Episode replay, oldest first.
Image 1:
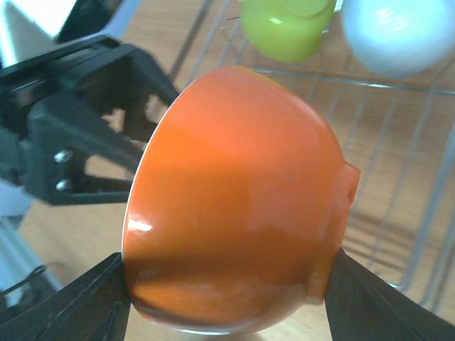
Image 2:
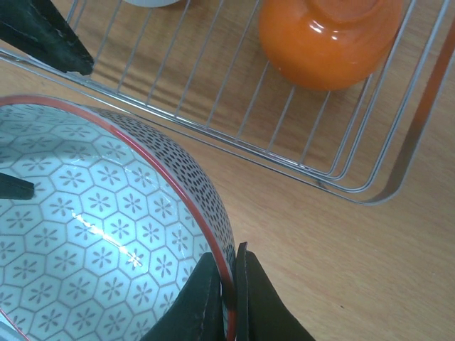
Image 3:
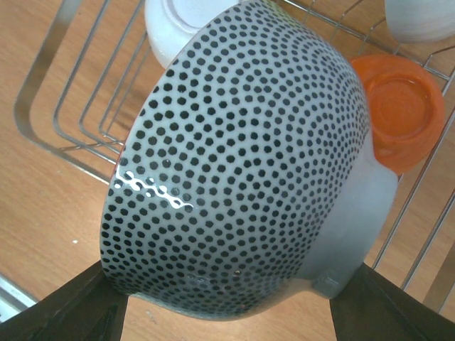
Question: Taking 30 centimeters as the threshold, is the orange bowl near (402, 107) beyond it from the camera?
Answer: No.

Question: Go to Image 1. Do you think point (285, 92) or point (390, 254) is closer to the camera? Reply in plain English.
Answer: I'd say point (285, 92).

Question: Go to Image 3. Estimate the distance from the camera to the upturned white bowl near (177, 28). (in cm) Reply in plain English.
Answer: Maybe 21.2 centimeters.

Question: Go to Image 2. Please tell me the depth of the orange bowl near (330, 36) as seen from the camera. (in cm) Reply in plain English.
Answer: About 20.0 centimeters from the camera.

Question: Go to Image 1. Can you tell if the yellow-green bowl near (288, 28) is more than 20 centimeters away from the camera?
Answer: Yes.

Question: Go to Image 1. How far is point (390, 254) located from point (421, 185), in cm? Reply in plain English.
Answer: Best guess: 7.7 centimeters.

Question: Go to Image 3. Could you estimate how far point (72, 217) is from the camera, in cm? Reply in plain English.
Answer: Depth: 29.4 centimeters.

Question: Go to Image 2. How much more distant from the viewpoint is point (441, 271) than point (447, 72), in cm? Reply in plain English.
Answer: About 10.4 centimeters further away.

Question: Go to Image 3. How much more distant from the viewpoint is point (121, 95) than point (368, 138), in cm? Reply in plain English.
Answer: That's about 21.2 centimeters.

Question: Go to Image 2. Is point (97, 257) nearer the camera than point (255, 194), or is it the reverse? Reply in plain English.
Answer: It looks like point (97, 257) is nearer.

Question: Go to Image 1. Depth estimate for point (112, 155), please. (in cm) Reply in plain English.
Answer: About 13.7 centimeters from the camera.

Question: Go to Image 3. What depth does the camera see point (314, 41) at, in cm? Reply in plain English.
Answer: Its depth is about 7.6 centimeters.

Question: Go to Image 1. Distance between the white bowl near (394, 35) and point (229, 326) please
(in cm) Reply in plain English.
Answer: Somewhere around 26.3 centimeters.

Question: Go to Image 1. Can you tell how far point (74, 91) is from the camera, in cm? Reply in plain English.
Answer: It's about 14.7 centimeters away.

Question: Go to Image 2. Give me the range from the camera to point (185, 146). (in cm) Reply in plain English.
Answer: 27.9 centimeters.

